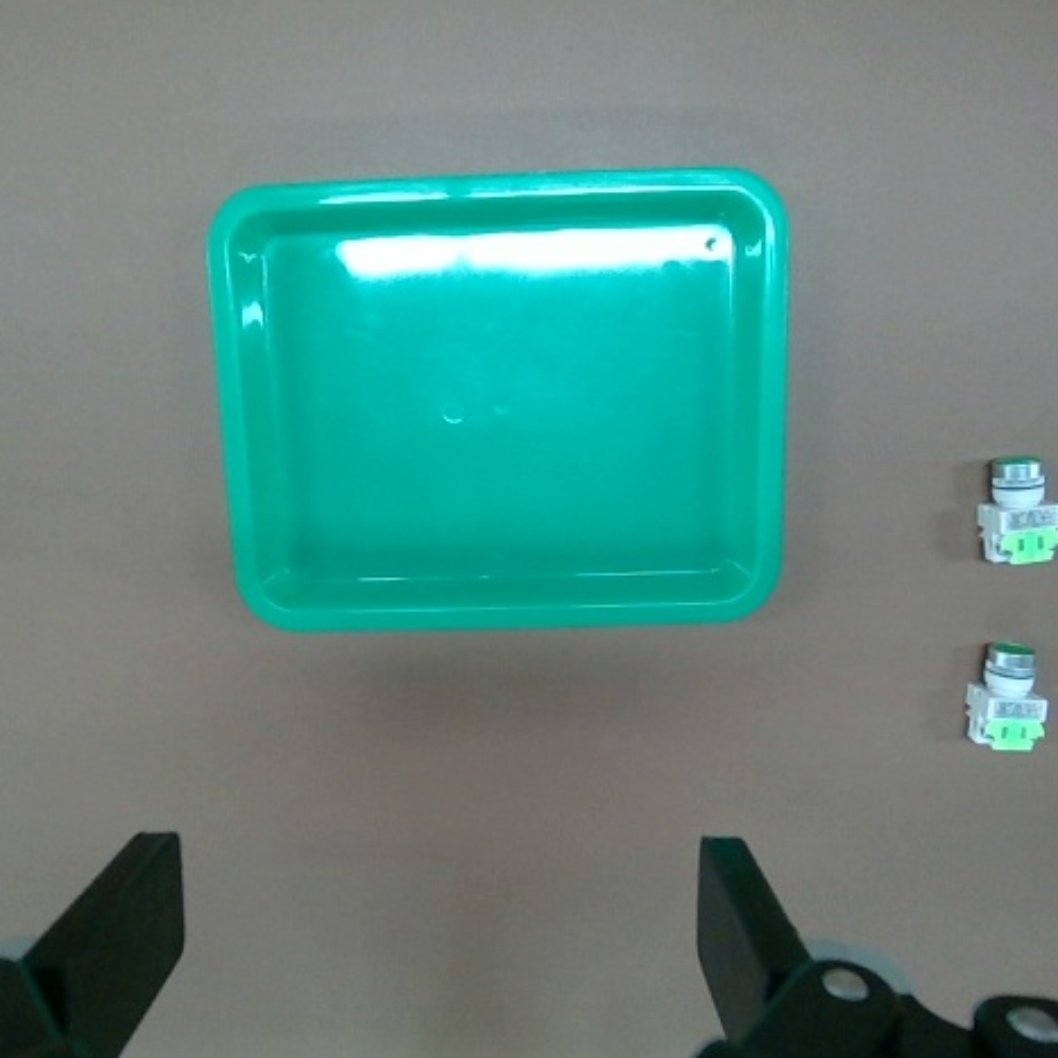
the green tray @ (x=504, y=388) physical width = 13 in
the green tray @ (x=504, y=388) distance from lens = 21 in
